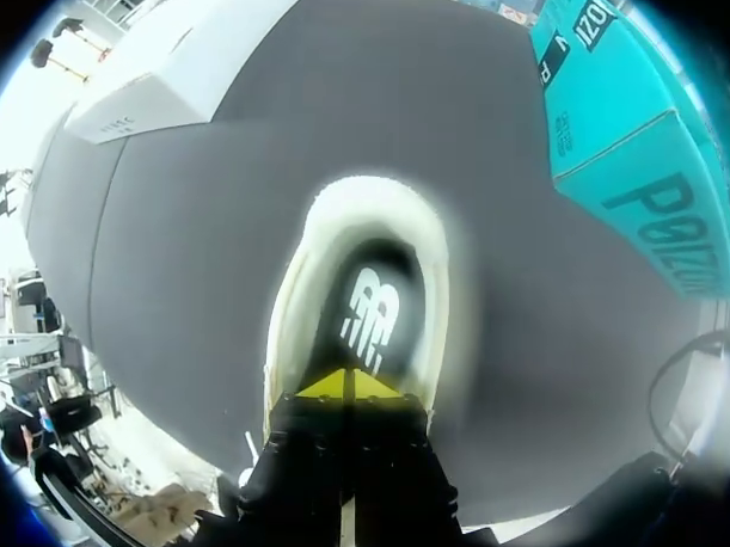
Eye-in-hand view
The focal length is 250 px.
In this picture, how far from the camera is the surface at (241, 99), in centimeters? 19.5 centimeters
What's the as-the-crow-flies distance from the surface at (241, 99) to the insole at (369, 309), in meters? 0.249 meters
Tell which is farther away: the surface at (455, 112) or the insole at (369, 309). the surface at (455, 112)
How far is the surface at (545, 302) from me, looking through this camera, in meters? 0.174 meters
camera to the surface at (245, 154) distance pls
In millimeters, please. 193 millimeters
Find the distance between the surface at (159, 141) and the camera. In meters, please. 0.205 meters
